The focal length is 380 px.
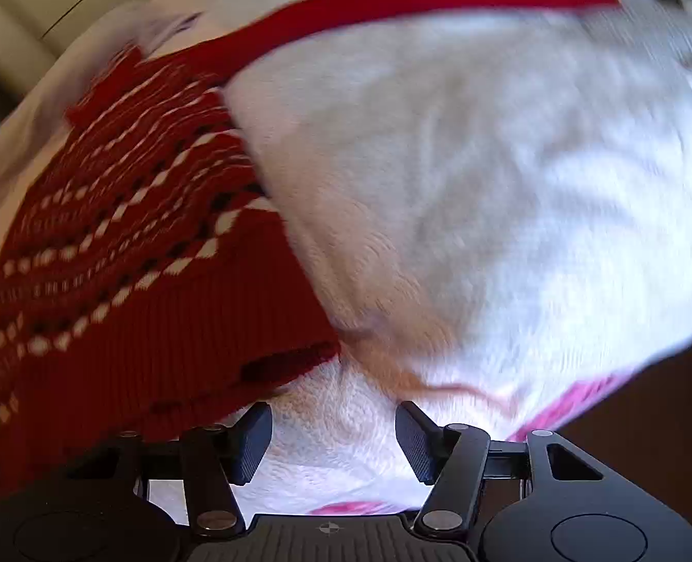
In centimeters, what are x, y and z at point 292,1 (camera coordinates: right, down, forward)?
(-6.2, -35.3, 38.3)

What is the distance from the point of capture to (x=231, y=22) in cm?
41.6

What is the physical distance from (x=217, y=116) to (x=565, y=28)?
0.986 ft

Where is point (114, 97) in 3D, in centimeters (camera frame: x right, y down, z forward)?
(-33.1, -27.8, 44.0)

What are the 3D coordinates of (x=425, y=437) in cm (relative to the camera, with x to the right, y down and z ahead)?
(2.2, 4.1, 9.4)

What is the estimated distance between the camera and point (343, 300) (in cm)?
17.9

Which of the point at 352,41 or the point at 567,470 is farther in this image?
the point at 352,41

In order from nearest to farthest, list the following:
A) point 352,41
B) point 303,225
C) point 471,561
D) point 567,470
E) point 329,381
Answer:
point 471,561, point 567,470, point 329,381, point 303,225, point 352,41

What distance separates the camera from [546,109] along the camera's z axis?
0.194 metres

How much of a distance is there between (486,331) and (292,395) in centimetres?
8.9

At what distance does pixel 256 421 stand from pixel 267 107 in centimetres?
24.4

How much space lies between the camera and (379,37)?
271mm

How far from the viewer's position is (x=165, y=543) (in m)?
0.043

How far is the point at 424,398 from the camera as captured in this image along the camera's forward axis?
0.158 m

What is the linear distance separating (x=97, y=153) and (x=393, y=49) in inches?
13.32

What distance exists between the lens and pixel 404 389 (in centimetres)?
15.9

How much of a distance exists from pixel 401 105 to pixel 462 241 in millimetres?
107

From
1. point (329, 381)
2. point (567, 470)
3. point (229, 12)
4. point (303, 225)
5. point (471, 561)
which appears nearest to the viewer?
point (471, 561)

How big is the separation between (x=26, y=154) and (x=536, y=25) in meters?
0.866

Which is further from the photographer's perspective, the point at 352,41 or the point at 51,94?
the point at 51,94

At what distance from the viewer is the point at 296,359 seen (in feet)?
0.546

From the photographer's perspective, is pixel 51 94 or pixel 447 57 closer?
pixel 447 57

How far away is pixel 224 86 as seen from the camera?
320mm
